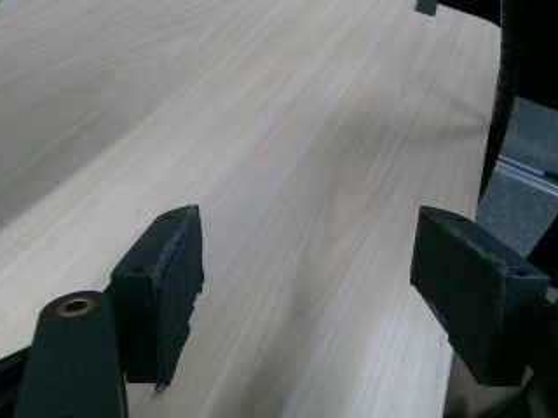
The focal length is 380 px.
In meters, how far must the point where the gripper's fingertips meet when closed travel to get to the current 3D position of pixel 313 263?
0.072

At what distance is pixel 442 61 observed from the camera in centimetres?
32.8

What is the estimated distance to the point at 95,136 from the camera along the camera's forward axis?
212 millimetres

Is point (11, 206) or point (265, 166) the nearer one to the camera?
point (11, 206)

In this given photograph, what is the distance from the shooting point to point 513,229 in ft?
3.569

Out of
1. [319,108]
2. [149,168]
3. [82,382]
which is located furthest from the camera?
[319,108]

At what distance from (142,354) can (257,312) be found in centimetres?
9.5

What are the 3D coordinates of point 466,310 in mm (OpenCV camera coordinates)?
(40, 22, 80)

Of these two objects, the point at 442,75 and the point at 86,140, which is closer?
the point at 86,140

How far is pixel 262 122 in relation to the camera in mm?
241

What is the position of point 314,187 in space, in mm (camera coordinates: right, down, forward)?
(20, -12, 213)

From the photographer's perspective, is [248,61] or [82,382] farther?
[248,61]

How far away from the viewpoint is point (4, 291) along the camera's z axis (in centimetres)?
15.1

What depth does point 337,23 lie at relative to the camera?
0.344 meters

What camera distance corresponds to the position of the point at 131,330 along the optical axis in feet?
0.228

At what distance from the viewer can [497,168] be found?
1242mm

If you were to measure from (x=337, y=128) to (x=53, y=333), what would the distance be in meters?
0.217

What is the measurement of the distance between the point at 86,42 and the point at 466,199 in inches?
10.93

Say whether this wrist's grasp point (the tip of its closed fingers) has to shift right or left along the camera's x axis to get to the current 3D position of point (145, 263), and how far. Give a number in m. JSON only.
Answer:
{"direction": "left", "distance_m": 0.035}

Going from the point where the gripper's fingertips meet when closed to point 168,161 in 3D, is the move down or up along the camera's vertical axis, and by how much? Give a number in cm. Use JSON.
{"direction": "up", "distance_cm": 3.3}

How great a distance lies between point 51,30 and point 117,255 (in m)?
0.203

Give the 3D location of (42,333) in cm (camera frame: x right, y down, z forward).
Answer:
(-3.8, 2.0, 6.0)

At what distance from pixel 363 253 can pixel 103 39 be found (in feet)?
0.788

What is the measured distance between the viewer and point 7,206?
0.577 feet

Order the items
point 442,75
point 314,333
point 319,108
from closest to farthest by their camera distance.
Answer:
point 314,333 < point 319,108 < point 442,75

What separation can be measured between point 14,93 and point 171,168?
0.113m

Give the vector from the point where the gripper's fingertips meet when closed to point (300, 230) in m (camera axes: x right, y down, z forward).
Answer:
(0.002, 0.005, 0.080)
